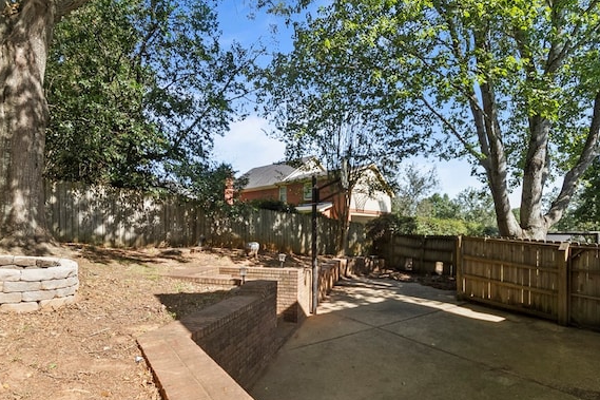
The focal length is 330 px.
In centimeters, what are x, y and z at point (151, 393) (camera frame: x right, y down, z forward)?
(-108, 141, 240)

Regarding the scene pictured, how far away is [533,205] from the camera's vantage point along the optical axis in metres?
8.71

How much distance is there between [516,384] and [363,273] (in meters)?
9.06

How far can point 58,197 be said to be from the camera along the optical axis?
7.92m

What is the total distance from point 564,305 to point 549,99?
165 inches

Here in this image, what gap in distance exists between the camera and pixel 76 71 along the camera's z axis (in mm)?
8517

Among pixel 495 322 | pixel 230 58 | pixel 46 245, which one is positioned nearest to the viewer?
pixel 46 245

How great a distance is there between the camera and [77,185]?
8.23 m

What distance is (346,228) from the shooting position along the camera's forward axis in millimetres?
14275

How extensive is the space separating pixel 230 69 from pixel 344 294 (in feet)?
26.3

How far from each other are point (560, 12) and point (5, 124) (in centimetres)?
1165

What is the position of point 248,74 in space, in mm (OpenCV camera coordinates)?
(-1758, -4259, 11443)

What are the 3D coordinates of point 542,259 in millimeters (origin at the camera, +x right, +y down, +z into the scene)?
(4976, 1216, 6850)

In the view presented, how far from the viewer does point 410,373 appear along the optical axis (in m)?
4.37

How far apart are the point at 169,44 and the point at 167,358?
10.0m

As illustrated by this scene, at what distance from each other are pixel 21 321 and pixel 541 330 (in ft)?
25.7

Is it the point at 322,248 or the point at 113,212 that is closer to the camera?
the point at 113,212

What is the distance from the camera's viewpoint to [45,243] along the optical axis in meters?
5.27

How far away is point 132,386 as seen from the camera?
247 centimetres

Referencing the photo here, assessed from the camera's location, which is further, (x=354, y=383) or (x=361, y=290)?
(x=361, y=290)

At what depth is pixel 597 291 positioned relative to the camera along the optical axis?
6.03m

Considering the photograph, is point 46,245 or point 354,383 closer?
point 354,383

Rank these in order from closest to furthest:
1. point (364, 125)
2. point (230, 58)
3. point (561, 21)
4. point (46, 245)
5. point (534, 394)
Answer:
point (534, 394)
point (46, 245)
point (561, 21)
point (230, 58)
point (364, 125)
